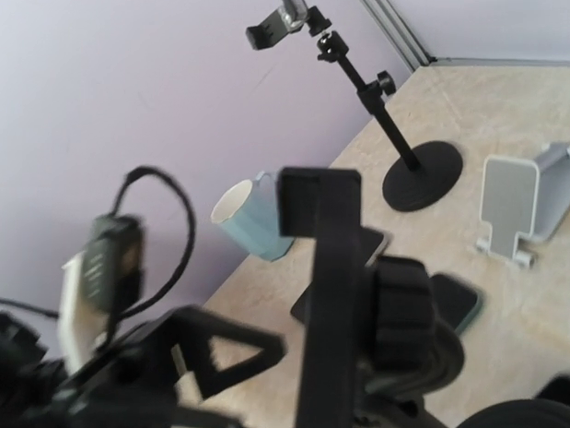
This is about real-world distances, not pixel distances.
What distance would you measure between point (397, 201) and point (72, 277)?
43.1 centimetres

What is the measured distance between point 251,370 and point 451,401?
0.181 metres

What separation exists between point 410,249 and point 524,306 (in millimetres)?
168

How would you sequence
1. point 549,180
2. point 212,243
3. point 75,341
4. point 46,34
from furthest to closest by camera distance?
point 212,243 → point 46,34 → point 549,180 → point 75,341

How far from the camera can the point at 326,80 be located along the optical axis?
0.812 meters

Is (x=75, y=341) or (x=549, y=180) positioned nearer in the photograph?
(x=75, y=341)

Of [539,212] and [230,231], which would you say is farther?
[230,231]

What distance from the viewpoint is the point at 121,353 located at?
0.272m

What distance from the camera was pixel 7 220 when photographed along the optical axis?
66.1cm

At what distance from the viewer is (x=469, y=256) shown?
0.461m

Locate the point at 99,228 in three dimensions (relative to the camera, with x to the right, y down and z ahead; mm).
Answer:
(-100, 8, 244)

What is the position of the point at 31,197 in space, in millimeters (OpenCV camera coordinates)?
(-389, -25, 669)

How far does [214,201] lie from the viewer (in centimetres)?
78.7

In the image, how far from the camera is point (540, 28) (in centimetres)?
56.7

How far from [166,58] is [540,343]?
630 millimetres

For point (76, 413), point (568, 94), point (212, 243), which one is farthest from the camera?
point (212, 243)

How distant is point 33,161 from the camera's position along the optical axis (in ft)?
2.158

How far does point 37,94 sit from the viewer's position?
2.088 feet

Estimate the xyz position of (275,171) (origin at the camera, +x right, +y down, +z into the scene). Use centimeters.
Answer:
(-1.6, -7.5, 81.8)

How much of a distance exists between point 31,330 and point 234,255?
0.498 m

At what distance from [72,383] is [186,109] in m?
0.562

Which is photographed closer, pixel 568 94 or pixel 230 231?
pixel 568 94

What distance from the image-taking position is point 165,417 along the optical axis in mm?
207
